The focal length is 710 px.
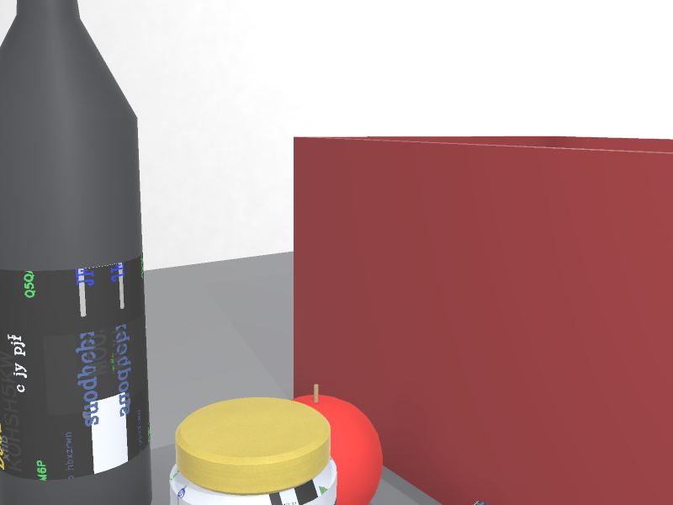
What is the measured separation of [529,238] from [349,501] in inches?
6.71

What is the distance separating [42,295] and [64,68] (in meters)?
0.12

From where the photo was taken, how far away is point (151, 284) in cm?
102.8

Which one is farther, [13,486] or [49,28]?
[13,486]

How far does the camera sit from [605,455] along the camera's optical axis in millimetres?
336

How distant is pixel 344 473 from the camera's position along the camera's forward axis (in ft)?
1.26

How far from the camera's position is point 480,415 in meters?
0.41

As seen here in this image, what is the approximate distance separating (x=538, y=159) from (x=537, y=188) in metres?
0.01

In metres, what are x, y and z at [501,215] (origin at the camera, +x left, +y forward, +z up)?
(-0.087, 0.377, 0.020)

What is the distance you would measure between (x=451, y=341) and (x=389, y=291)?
0.204 feet

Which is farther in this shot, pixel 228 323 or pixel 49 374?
pixel 228 323

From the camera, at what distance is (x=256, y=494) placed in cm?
26.2

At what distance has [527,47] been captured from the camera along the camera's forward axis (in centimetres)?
276.7

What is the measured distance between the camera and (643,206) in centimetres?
30.8

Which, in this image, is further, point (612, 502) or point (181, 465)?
point (612, 502)

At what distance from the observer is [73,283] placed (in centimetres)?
37.1

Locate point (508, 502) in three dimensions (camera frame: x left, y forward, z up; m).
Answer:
(-0.094, 0.392, -0.137)
